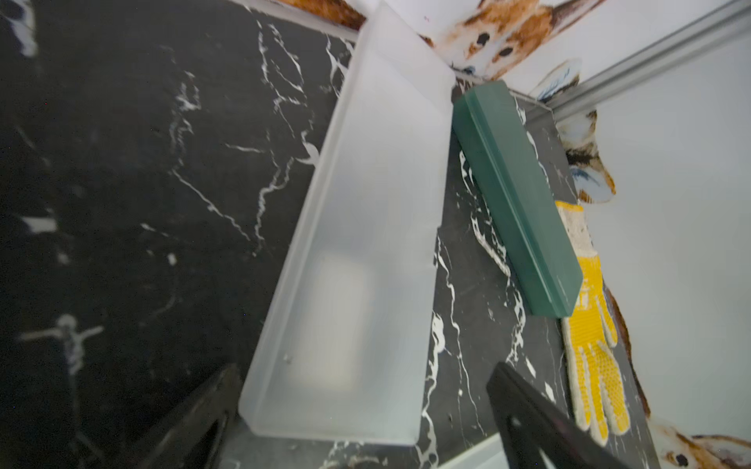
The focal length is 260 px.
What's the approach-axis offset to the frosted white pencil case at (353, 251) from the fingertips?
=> 50 millimeters.
